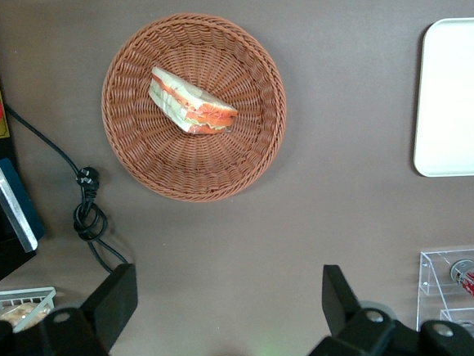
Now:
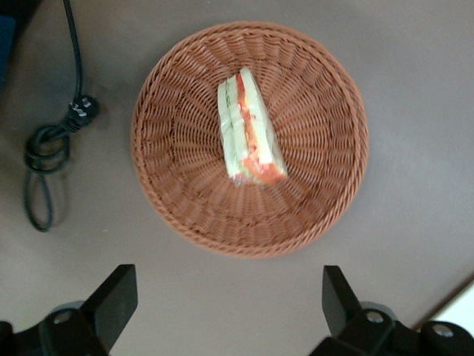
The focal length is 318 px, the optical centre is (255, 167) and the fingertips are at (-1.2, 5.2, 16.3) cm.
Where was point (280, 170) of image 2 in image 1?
[219, 106]
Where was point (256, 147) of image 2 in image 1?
[187, 102]
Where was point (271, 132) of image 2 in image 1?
[199, 90]
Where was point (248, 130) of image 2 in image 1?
[177, 98]
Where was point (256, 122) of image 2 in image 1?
[179, 90]
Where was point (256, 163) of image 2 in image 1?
[195, 111]
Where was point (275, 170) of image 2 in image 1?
[212, 108]
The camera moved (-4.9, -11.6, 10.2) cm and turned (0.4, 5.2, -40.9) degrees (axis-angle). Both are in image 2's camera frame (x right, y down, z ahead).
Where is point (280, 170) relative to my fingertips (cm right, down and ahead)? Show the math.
Match in image 1: (219, 106)
Lens distortion: small
With the camera's turn undone = (219, 106) rotated by (-0.4, -5.2, 40.9) degrees = (241, 89)
Disparity in y = 89 - 170 = -81 px
Pixels from centre = 89 - 167 = -78 px
Depth = (focal length · move down - pixels from centre · move ahead) / disparity = (318 · (-11.6) - (-78) · 10.2) / (-81) = (-3688.8 - (-795.6)) / (-81) = -2893.2 / (-81) = 35.7 cm
Right of the camera = (x - centre x) · depth / focal length = (280 - 255) · 35.7 / 318 = 2.8 cm
Down from the camera = (y - centre y) · depth / focal length = (170 - 167) · 35.7 / 318 = 0.3 cm
From the fingertips = (right, down, depth) - fingertips = (2.8, 0.3, 35.7) - (-1.2, 5.2, 16.3) = (4.0, -4.9, 19.4) cm
Between the fingers? no
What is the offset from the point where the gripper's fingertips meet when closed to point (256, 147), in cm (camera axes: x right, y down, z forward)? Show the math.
Match in image 1: (187, 102)
Lens distortion: small
With the camera's turn undone = (187, 102) rotated by (-0.4, -5.2, 40.9) degrees = (219, 64)
Disparity in y = 64 - 147 = -83 px
Pixels from centre = 64 - 167 = -103 px
Depth = (focal length · move down - pixels from centre · move ahead) / disparity = (318 · (-11.6) - (-103) · 10.2) / (-83) = (-3688.8 - (-1050.6)) / (-83) = -2638.2 / (-83) = 31.8 cm
Right of the camera = (x - centre x) · depth / focal length = (256 - 255) · 31.8 / 318 = 0.1 cm
Down from the camera = (y - centre y) · depth / focal length = (147 - 167) · 31.8 / 318 = -2.0 cm
From the fingertips = (right, down, depth) - fingertips = (0.1, -2.0, 31.8) - (-1.2, 5.2, 16.3) = (1.3, -7.2, 15.5) cm
Between the fingers? no
